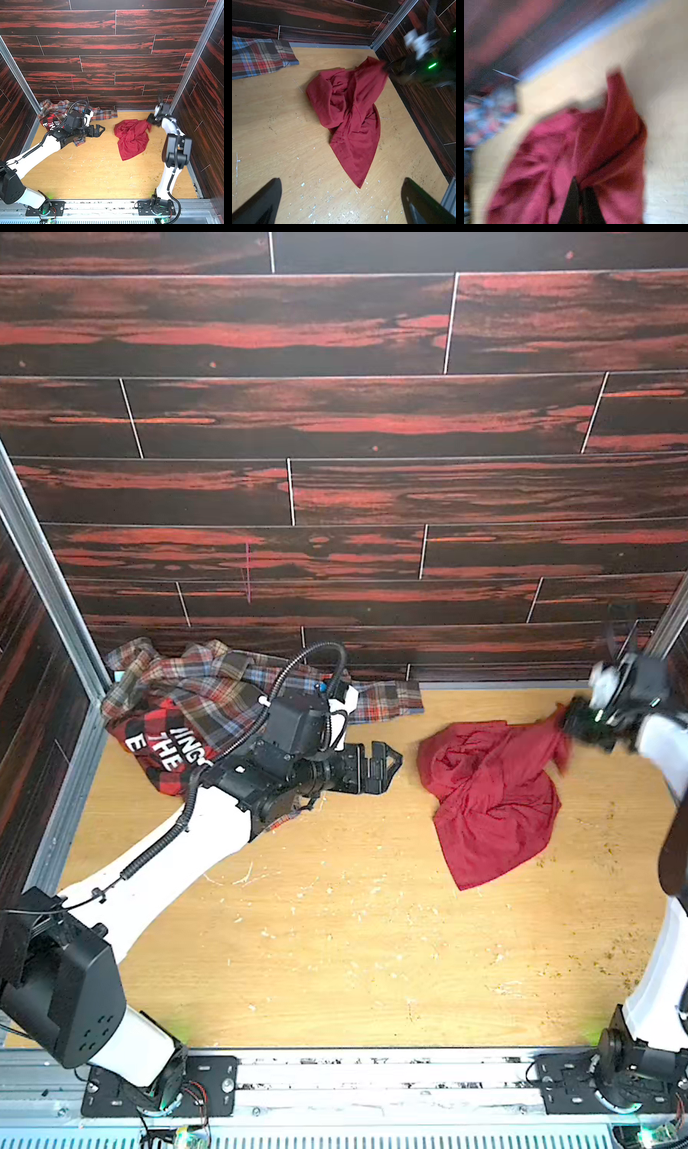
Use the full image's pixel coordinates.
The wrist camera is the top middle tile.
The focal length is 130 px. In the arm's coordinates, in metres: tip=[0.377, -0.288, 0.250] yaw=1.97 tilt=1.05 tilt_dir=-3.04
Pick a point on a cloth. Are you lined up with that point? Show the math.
Cloth: pixel (349, 116)
Going straight down, the gripper lands at: (286, 187)
Error right in the picture ≈ 0.141 m
Error up in the picture ≈ 0.175 m
Picture right, in the arm's axes = (cos(yaw), sin(yaw)) = (cos(1.97), sin(1.97)) = (-0.389, 0.921)
Picture up, in the arm's axes = (-sin(yaw), cos(yaw)) = (-0.921, -0.389)
Move = error right · picture right + error up · picture up = 0.141 · (-0.389, 0.921) + 0.175 · (-0.921, -0.389) = (-0.216, 0.062) m
Target = tip + move = (0.377, -0.288) + (-0.216, 0.062) = (0.161, -0.226) m
Distance to move = √((-0.216)² + 0.062²) = 0.225 m
Lined up (within 0.02 m)? 0.225 ≥ 0.02, so no
